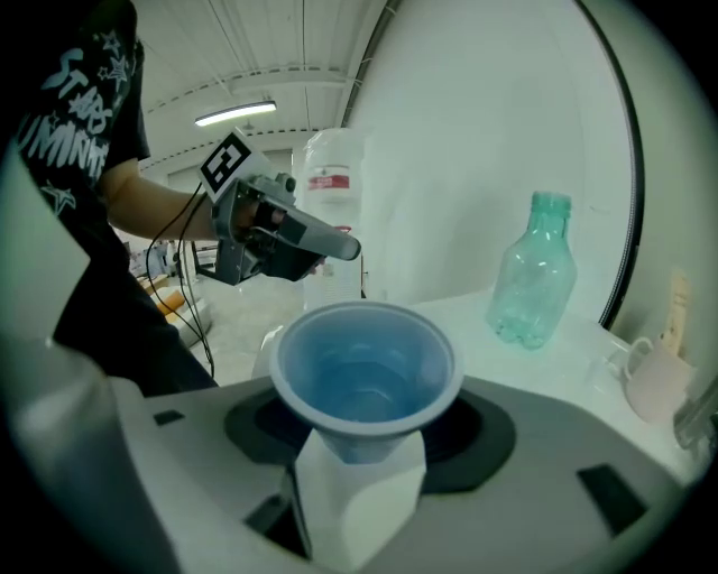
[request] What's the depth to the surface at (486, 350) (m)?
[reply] 0.214 m
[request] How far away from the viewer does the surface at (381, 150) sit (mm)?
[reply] 1043 mm
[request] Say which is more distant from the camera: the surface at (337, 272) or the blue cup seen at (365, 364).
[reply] the surface at (337, 272)
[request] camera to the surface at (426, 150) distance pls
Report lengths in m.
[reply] 0.585 m
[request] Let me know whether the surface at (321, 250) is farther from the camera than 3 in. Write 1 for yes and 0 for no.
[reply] 1
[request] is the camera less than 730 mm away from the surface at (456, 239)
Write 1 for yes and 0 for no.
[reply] 1
